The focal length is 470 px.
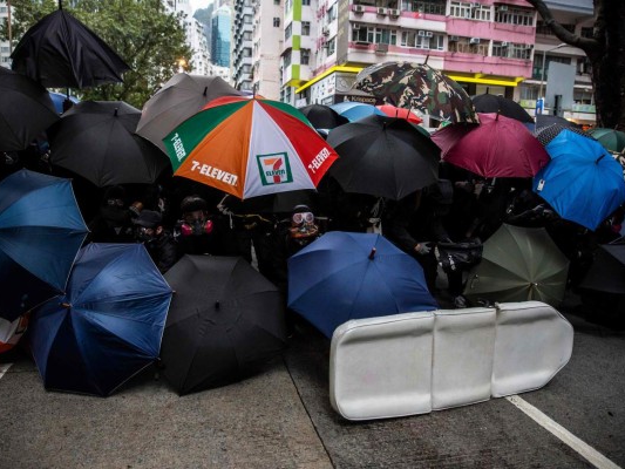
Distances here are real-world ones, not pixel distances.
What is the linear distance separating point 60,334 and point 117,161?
2118mm

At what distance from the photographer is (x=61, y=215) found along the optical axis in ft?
13.6

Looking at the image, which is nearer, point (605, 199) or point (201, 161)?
point (201, 161)

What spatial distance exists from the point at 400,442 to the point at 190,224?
2.86 m

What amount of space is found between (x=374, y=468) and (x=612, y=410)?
2264 mm

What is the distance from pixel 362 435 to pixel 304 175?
2264mm

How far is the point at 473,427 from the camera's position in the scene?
11.8ft

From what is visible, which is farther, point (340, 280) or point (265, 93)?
point (265, 93)

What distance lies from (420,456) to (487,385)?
1.09 meters

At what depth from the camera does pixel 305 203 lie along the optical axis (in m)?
5.20

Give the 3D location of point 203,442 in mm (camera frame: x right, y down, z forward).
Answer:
(-765, 1460, 3269)

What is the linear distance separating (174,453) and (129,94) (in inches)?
1299

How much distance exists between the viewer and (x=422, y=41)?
36.5m

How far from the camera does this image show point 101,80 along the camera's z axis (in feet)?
19.3

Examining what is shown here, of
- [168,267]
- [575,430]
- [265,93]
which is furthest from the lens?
[265,93]

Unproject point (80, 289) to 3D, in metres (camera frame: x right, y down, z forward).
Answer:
(-1.95, 0.46, 3.90)

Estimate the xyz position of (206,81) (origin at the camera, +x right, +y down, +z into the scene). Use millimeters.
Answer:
(-1407, -2039, 6212)

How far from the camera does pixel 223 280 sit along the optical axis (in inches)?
162

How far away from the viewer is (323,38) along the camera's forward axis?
41.4m

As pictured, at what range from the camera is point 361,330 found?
137 inches

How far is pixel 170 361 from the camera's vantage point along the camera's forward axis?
3876 mm

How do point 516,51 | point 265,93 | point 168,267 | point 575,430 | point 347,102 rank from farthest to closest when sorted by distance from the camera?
1. point 265,93
2. point 516,51
3. point 347,102
4. point 168,267
5. point 575,430

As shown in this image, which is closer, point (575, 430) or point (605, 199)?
point (575, 430)
